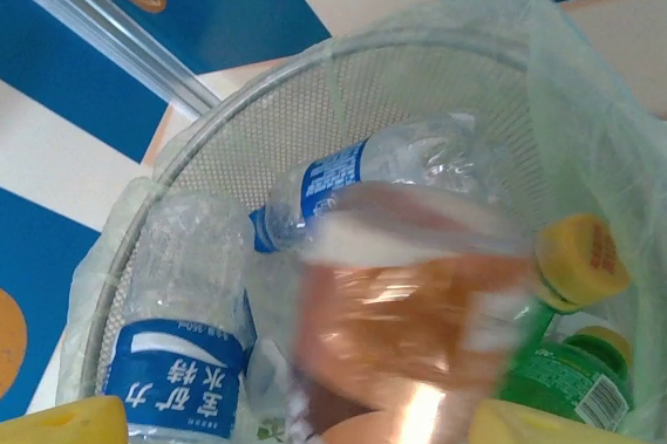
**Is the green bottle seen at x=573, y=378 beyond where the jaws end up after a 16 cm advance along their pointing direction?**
No

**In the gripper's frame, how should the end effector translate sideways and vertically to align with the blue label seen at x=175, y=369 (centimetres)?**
left 5.2 / down 5.9

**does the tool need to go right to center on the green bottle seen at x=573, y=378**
Yes

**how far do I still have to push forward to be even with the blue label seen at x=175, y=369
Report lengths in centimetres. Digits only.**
8.4

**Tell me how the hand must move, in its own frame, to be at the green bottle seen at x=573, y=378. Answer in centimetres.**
right 11.4 / down 5.8 / forward 7.8

